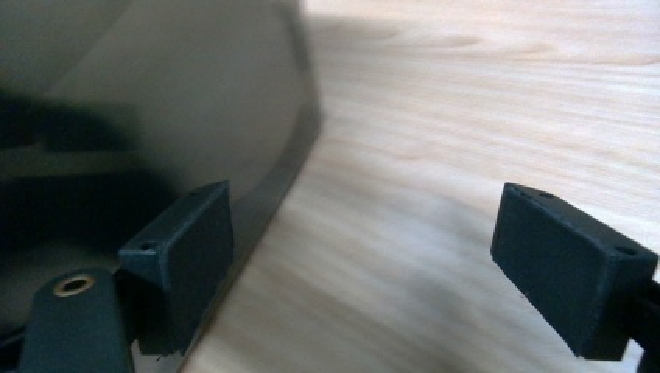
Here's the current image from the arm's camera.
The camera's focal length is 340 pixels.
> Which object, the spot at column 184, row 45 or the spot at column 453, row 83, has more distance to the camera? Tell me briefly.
the spot at column 453, row 83
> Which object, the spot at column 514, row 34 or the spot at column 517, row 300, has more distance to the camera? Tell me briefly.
the spot at column 514, row 34
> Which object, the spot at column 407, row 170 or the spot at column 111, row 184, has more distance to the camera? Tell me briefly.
the spot at column 407, row 170
